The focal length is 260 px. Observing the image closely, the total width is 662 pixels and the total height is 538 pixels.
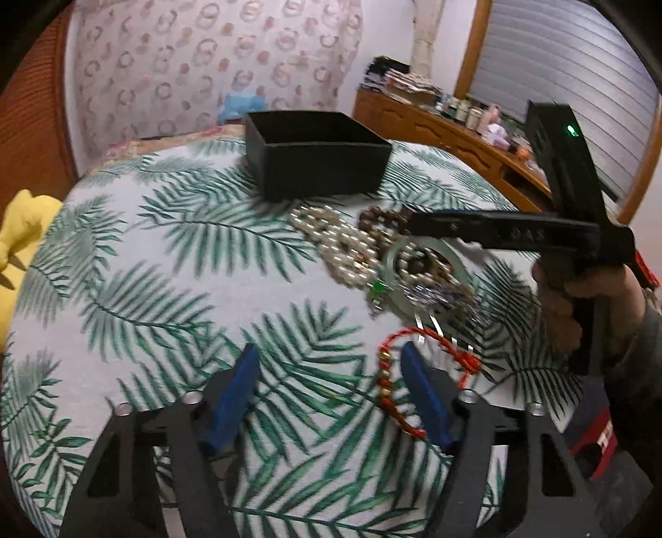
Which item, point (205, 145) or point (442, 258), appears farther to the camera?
point (205, 145)

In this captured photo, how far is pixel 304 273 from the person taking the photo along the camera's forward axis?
174 millimetres

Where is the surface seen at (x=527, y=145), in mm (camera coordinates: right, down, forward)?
(1230, -851, 1059)

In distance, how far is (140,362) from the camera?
11.1 centimetres

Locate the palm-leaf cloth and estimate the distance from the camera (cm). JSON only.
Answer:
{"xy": [166, 269], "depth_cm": 15.5}

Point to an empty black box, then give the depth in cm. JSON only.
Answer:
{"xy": [319, 166], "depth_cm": 20.6}

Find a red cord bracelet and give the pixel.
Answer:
(439, 344)

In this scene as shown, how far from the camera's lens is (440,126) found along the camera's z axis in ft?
4.03

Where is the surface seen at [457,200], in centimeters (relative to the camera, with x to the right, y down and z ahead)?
(16.9, -10.7, 29.7)

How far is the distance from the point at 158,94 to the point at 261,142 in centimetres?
202.1

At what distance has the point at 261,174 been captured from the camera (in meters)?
0.20

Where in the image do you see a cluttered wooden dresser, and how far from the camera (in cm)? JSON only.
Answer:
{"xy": [455, 137], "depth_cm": 116.8}

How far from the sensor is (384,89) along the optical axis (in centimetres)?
155.3

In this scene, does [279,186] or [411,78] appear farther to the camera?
[411,78]

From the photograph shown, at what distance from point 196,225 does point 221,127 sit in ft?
4.42

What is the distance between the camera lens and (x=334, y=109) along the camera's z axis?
72.98 inches

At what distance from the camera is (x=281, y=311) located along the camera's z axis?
0.15 meters

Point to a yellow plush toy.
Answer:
(21,232)

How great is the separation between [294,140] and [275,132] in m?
0.03

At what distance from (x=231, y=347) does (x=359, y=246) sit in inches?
4.36

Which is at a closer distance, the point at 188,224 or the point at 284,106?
the point at 188,224

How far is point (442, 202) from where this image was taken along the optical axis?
28.4 cm
